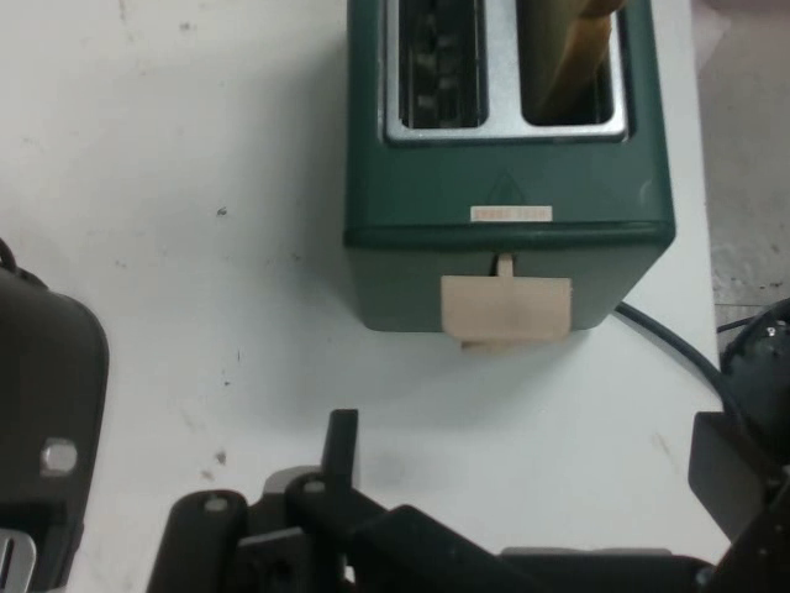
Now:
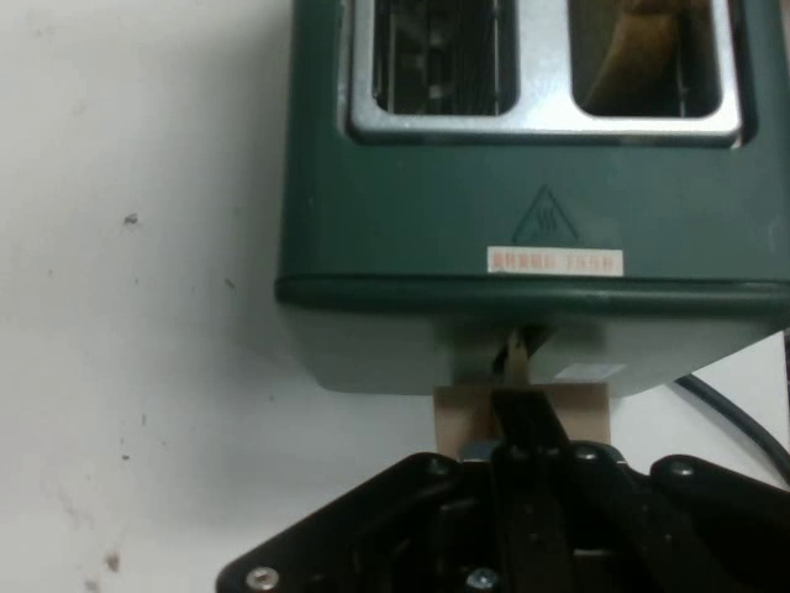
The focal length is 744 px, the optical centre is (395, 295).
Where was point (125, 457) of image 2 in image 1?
[226, 383]
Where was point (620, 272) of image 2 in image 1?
[550, 219]
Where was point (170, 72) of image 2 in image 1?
[245, 100]
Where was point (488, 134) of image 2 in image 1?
[470, 139]
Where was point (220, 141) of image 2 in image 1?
[284, 151]
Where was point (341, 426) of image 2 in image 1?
[382, 358]
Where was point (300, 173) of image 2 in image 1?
[356, 167]
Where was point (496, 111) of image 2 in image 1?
[477, 125]
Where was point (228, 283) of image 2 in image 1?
[295, 256]
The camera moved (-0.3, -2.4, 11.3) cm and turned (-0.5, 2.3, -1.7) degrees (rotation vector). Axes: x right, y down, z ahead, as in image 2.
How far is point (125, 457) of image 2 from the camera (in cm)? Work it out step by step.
In image 1: (226, 383)
Lens distortion: small
Corrected for the turn = (226, 383) rotated by (0.5, -2.3, 1.7) degrees = (192, 372)
Shift in y = 372 − 457 = -85 px
Pixels from centre = 372 − 295 = 77 px
Depth = (focal length × move down − pixels from centre × move ahead) / shift = (744 × (-2.4) − 77 × 11.3) / (-85) = (-1785.6 − 870.1) / (-85) = -2655.7 / (-85) = 31.2 cm
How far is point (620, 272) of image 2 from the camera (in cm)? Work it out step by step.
In image 1: (550, 219)
Lens distortion: small
Corrected for the turn = (550, 219) rotated by (0.5, -2.3, 1.7) degrees = (521, 217)
Shift in x = 521 − 620 = -99 px
Pixels from centre = 521 − 395 = 126 px
Depth = (focal length × move right − pixels from centre × move ahead) / shift = (744 × (-0.3) − 126 × 11.3) / (-99) = (-223.2 − 1423.8) / (-99) = -1647 / (-99) = 16.6 cm
